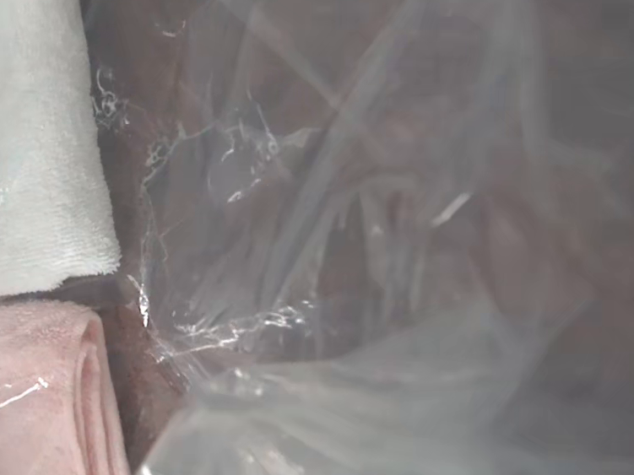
distance from camera to point (281, 349)?
A) 8.4 inches
B) 18.2 inches
A)
Camera-to-point (561, 168) range?
A) 12.4 inches
B) 7.3 inches
C) 4.3 inches
B)
At what distance from the camera does point (284, 85) appear?
A) 8.2 inches
B) 4.0 inches
A)
From this vantage point, how far off is point (136, 215)?
A) 9.1 inches
B) 2.4 inches
C) 4.7 inches
D) 1.2 inches
A)
Distance from point (574, 380) to point (281, 349)?
A) 3.3 inches
B) 6.6 inches
A)
